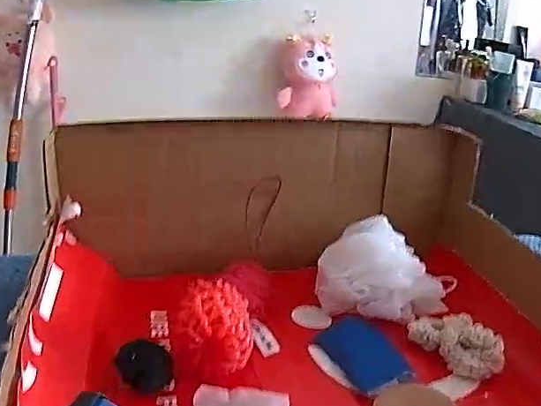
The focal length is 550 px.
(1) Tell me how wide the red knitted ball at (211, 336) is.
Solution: 4.9 centimeters
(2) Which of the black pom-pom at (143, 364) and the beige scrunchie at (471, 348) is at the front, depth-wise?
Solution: the black pom-pom
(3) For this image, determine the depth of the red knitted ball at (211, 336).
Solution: 31.4 centimeters
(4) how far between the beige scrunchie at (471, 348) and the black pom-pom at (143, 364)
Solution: 22.4 centimeters
